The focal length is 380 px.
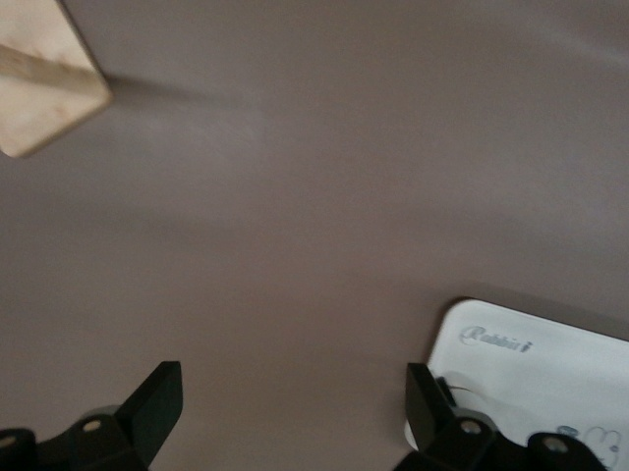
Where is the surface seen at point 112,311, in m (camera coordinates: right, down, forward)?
(-0.278, 0.097, 0.513)

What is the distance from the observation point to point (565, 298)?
465 millimetres

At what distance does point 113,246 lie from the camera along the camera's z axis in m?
0.497

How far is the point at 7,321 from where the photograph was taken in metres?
0.528

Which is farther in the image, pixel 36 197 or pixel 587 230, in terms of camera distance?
pixel 36 197

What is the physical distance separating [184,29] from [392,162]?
0.956ft

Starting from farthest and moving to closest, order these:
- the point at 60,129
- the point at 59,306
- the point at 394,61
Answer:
the point at 59,306
the point at 60,129
the point at 394,61

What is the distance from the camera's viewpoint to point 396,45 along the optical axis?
43.0cm

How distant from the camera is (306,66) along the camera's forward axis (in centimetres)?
44.2

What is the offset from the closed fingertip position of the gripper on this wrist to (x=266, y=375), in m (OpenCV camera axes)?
(-0.058, 0.120, 0.347)

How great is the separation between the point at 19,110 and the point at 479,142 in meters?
0.559

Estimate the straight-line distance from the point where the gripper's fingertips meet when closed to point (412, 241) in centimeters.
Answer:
33.3

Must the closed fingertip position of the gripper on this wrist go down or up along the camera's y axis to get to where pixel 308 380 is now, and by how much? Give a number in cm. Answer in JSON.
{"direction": "down", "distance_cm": 12.6}

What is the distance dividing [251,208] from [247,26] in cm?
21.3

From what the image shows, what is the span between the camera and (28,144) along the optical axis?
0.472 metres

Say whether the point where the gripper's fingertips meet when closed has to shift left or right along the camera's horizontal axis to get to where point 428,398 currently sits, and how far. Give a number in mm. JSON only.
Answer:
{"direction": "right", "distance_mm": 45}

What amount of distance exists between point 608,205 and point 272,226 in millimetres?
400

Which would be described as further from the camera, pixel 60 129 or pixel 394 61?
pixel 60 129

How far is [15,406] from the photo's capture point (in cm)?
55.0

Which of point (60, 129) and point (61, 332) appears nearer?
point (60, 129)

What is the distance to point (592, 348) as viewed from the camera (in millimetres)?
470

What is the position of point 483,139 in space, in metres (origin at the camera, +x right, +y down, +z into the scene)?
(0.192, -0.116, 0.440)

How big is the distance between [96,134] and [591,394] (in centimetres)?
70.7

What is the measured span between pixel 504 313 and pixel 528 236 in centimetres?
9.8

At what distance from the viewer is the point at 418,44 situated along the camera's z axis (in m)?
0.428

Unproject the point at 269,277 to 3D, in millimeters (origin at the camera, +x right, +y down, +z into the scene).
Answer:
(-61, 48, 488)

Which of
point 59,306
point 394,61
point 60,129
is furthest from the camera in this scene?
point 59,306
